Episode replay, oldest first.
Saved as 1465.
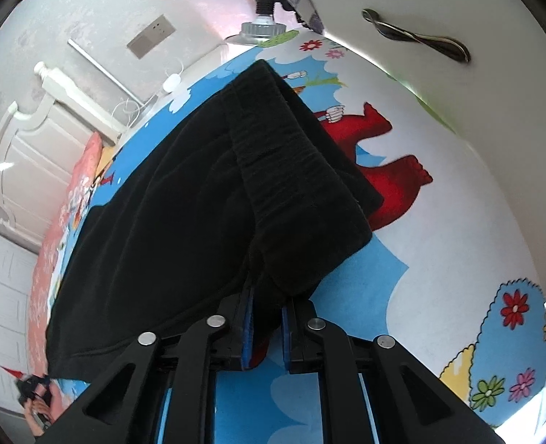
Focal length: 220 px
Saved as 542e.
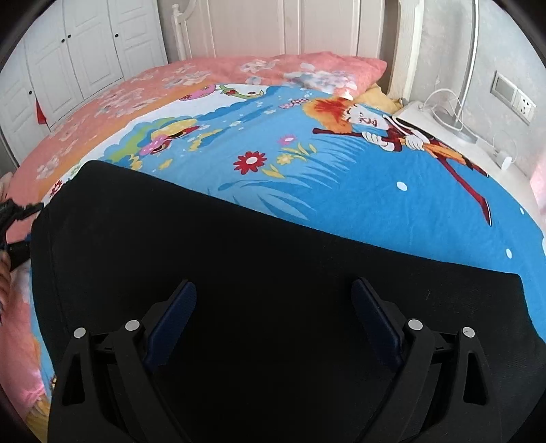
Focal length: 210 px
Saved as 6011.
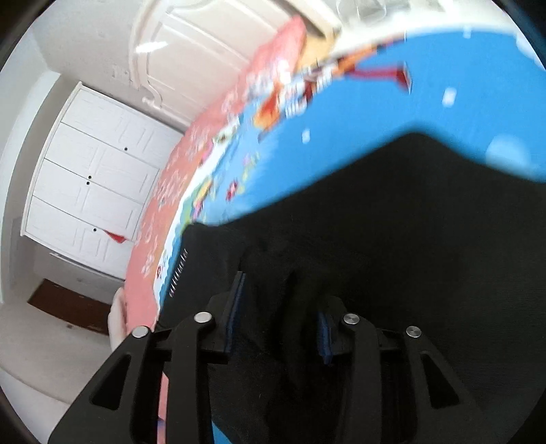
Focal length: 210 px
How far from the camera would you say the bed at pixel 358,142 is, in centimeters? 17.4 cm
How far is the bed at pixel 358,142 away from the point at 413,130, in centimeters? 5.6 cm
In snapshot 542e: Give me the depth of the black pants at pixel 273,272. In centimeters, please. 12.0 cm
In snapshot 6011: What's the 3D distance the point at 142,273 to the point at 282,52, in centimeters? 113.3 cm
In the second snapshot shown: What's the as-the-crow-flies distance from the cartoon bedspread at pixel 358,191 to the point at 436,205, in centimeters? 8.9 cm
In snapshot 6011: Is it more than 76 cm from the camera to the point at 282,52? No
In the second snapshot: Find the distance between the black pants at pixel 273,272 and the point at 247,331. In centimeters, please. 3.7 cm
